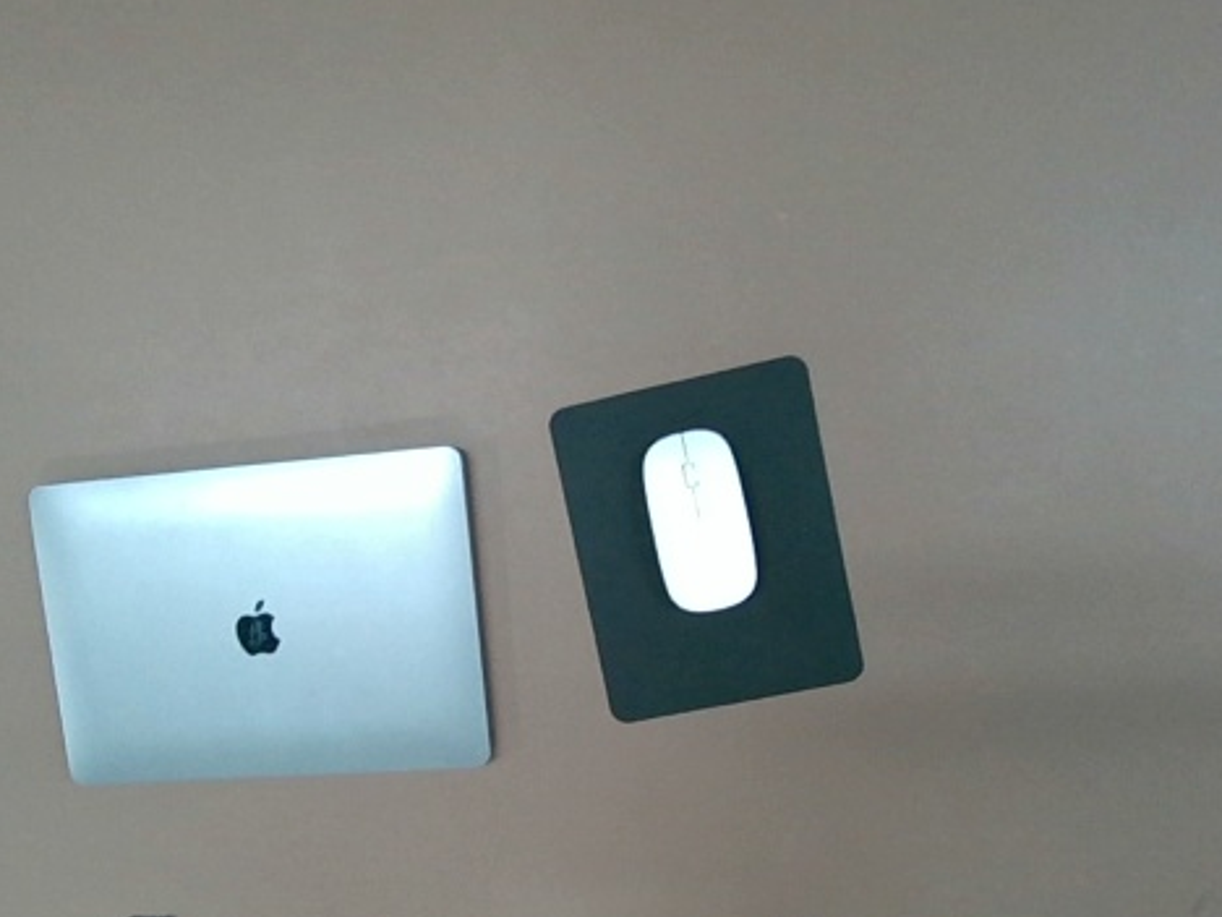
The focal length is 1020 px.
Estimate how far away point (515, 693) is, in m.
0.675
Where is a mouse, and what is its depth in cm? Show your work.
Location: (703, 518)
Endpoints: (681, 432), (717, 608)
Span in the image = √((717 - 681)² + (608 - 432)²) = 180 px
Actual span ≈ 11.1 cm
Distance = focal length × actual span / span in the image = 1020 × 11.1 / 180 = 62.9 cm
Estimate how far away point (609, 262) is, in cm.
63.3
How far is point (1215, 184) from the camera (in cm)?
58.7
